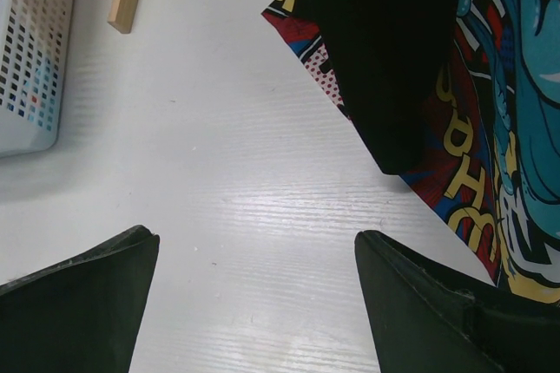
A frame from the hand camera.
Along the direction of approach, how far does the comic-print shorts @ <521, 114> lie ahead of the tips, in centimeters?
2.0 cm
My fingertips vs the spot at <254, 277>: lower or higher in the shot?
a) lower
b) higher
b
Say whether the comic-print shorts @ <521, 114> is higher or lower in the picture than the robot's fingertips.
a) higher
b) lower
a
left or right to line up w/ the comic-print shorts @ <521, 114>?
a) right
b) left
a
